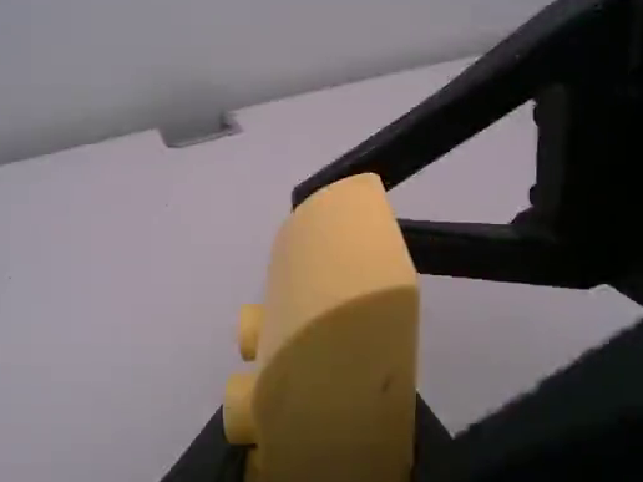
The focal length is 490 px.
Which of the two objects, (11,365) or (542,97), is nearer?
(542,97)

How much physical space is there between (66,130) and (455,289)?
344 mm

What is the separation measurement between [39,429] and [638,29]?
1.031 ft

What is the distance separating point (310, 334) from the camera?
0.06 metres

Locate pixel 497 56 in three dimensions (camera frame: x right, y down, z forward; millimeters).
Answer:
(35, -37, 96)

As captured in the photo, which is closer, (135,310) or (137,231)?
(135,310)

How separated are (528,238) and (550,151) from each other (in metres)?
0.02

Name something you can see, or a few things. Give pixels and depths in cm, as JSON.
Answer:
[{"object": "separate yellow block", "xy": [342, 350], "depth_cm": 5.6}]

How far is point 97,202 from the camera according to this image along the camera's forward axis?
0.37 metres

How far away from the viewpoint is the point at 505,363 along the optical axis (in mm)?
325

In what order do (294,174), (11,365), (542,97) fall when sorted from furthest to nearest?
(294,174) → (11,365) → (542,97)

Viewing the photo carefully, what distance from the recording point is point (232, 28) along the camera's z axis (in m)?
0.41

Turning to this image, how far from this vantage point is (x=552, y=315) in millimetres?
352

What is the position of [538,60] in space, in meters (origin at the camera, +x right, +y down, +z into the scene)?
(0.042, -0.035, 0.093)

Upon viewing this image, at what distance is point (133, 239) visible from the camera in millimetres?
350

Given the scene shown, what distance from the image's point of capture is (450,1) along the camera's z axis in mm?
515

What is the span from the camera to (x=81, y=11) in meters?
0.35

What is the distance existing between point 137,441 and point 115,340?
0.07 meters
